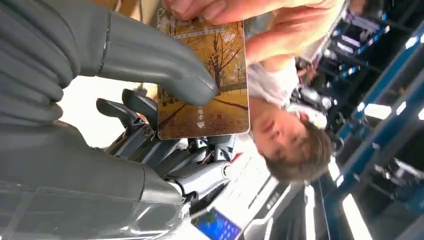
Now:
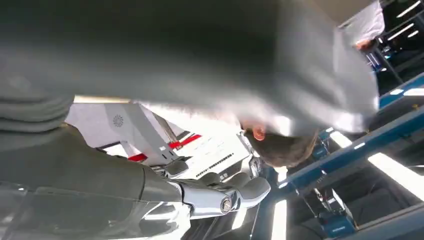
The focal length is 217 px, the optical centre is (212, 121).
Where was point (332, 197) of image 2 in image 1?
[399, 168]
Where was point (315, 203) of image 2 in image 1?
[386, 183]
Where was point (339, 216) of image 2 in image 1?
[419, 186]
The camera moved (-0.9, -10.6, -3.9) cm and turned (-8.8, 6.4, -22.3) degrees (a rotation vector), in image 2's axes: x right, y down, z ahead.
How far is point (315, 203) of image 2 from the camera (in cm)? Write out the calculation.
Same point in image 1: (386, 183)
Lens distortion: small
Without the rotation = (386, 183) rotated by (8.8, -6.4, 22.3) degrees = (317, 195)
Disparity in y = 195 - 203 = -8 px, too small to triangulate
Depth ~ 238.4 cm
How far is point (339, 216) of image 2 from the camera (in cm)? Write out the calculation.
Same point in image 1: (419, 186)
Lens distortion: small
Without the rotation = (419, 186) rotated by (8.8, -6.4, 22.3) degrees = (341, 207)
Disparity in y = 207 - 216 = -9 px, too small to triangulate
Depth ~ 212.1 cm
